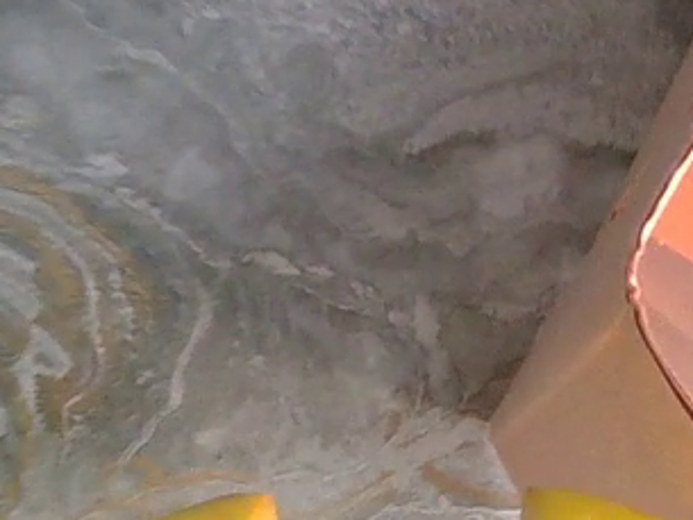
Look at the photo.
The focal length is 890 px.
- If I'm looking through this camera, how far away is point (332, 316)?
- 16 cm.
- How much farther into the scene does point (382, 287) lie than point (207, 509)?
- 8 cm.
- What's the additional depth of point (605, 116) compared with point (17, 400)?
- 5 cm.
- What distance separates point (171, 48) from the camera?
- 15 cm.
- how far point (382, 287) from point (605, 116)
- 7 cm.
